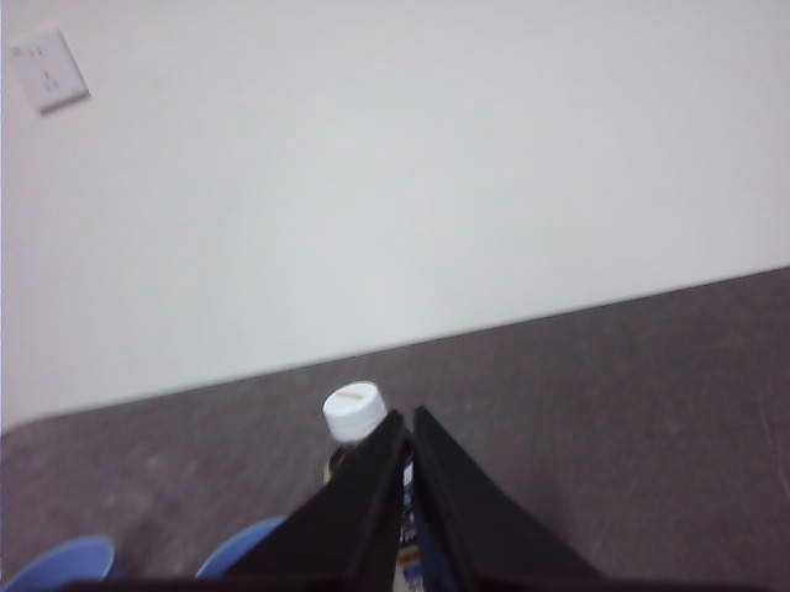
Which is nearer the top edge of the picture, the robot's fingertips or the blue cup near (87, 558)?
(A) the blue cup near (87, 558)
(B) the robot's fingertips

B

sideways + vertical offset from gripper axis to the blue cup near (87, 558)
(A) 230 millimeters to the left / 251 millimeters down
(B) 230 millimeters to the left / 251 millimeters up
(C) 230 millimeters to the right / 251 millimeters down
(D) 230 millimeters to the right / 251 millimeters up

A

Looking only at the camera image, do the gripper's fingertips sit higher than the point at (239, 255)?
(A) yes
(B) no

B

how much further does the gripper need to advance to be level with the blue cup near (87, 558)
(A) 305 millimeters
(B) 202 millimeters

B

